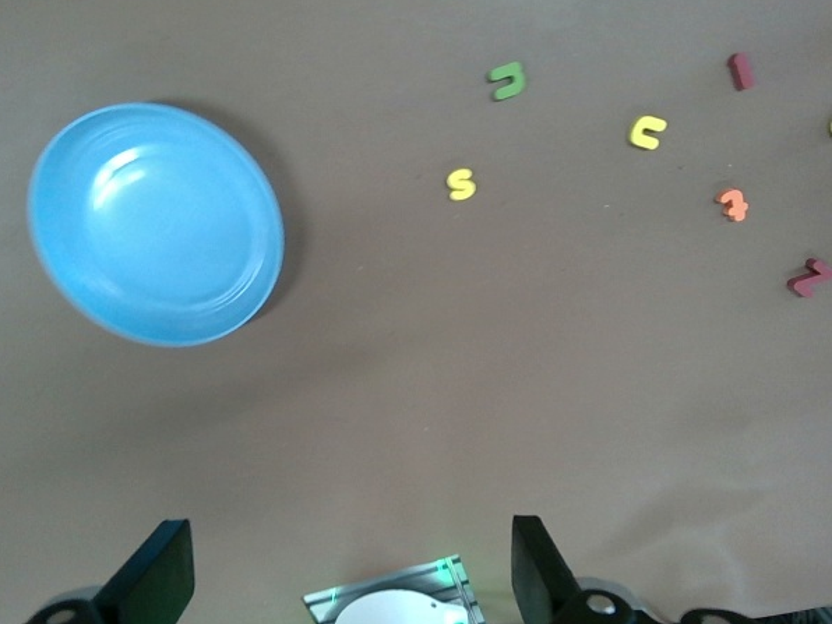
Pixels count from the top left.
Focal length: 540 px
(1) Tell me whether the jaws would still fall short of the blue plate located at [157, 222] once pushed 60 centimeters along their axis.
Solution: No
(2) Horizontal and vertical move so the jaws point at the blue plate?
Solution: Left: 18.5 centimeters, up: 12.3 centimeters
